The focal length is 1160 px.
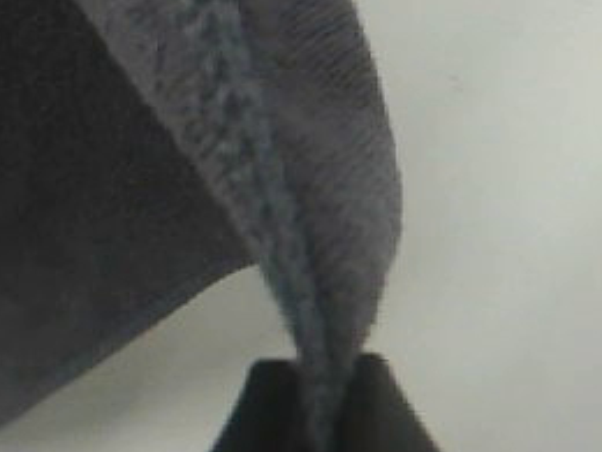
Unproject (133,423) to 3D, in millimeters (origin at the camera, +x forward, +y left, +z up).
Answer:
(319, 45, -53)

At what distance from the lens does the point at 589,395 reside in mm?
336

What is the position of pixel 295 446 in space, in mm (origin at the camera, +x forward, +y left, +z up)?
(99, 0, -18)

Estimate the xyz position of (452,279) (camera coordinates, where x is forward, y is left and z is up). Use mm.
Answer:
(350, -46, -16)

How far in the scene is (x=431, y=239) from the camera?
0.356m

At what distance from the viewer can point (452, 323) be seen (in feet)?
1.126

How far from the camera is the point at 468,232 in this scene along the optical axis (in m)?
0.358

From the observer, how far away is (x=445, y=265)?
35.2cm

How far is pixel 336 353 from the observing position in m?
0.113

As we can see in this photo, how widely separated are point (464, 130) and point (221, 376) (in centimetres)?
11.6

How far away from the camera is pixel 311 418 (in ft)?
0.338

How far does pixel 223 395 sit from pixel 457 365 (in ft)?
0.223

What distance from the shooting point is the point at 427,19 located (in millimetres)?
398

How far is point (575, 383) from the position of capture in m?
0.337
